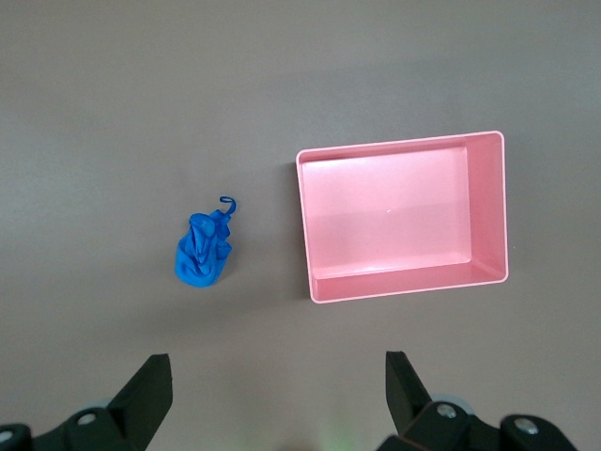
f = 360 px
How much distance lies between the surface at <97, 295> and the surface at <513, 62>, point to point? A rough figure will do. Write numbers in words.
eighty-six centimetres
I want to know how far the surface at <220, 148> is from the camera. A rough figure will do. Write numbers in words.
sixty-four centimetres
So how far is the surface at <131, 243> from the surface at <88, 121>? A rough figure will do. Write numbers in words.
twenty-two centimetres
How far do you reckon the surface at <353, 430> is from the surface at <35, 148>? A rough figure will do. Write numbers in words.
seventy-nine centimetres
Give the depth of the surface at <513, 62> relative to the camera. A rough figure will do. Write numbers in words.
sixty-three centimetres
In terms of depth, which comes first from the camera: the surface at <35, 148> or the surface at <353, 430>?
the surface at <35, 148>
